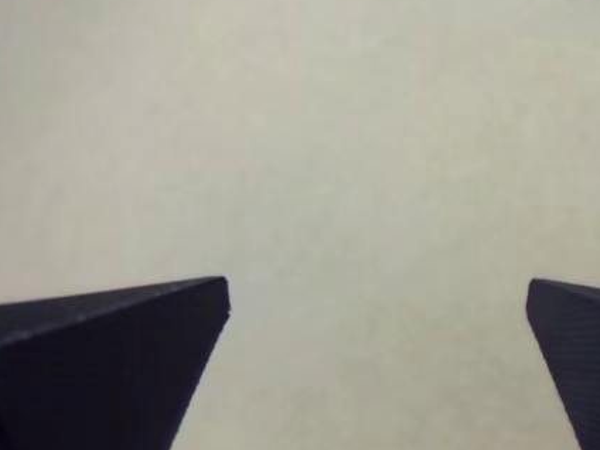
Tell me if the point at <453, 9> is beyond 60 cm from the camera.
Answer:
no
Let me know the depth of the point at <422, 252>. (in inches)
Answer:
around 11.3 in
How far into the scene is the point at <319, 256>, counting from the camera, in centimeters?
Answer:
around 30.2 cm
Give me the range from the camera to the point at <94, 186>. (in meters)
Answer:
around 0.357 m
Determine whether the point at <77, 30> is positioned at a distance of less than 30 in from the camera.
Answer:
yes
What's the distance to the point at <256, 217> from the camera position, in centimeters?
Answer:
around 31.9 cm
